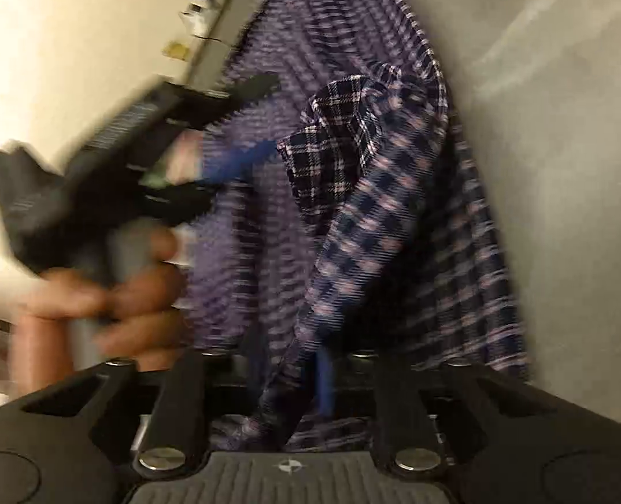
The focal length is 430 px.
(1) Guess how far the surface at (22, 223) is from the lens. Give it in inches.
Solution: about 8.1 in
(2) Can you tell me which is farther away, the surface at (84, 157) or the surface at (121, 40)?
Solution: the surface at (121, 40)
(3) How far is the surface at (80, 172) from me, looking through this camera in inches?
Solution: about 8.2 in
(4) Checking: how far is the surface at (78, 311) from my camera right now in inches?
Solution: about 8.3 in
(5) Judge whether the surface at (73, 212) lies more than 4.1 in away from the camera. Yes or no?
Solution: yes
(6) Estimate the distance from the camera to the surface at (139, 162). Give it in inches.
Solution: about 8.8 in
(7) Determine the distance from the surface at (80, 172) to the surface at (78, 311). Give it in inches.
Solution: about 3.0 in
